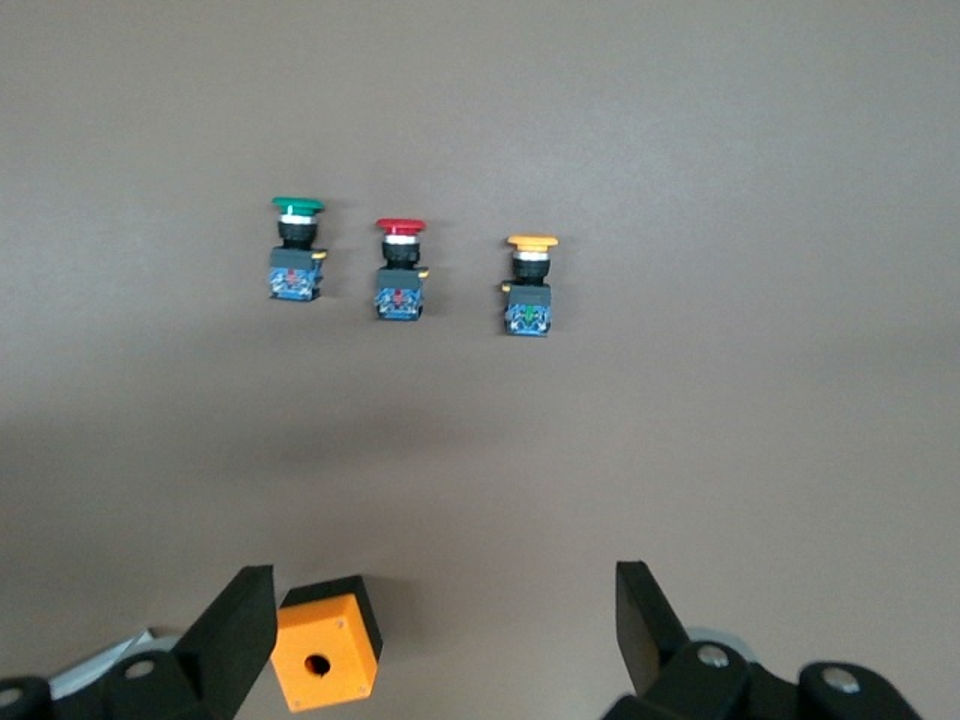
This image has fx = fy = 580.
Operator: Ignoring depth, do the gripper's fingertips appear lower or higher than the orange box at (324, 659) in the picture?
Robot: higher
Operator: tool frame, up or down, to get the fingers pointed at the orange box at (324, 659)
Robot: down
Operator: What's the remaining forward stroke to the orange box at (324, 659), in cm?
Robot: 30.5 cm
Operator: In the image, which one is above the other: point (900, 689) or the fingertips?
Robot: the fingertips
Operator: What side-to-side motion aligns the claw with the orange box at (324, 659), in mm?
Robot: 122 mm left
